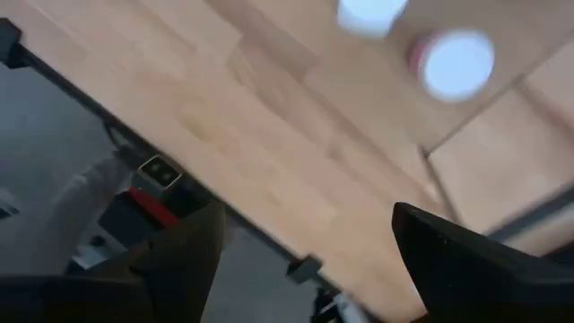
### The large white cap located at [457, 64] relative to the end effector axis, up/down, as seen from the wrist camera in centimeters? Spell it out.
Up by five centimetres.

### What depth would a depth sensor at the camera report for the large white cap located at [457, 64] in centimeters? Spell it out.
Seventeen centimetres.

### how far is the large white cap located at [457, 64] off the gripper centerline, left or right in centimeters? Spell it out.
Right by nine centimetres.

